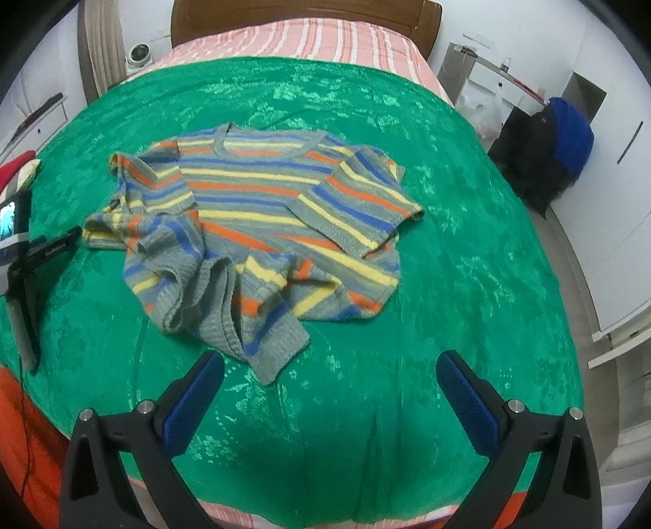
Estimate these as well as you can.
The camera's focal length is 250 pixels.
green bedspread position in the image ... column 467, row 252
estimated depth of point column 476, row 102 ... 1003 millimetres
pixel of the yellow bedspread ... Yellow bedspread not visible
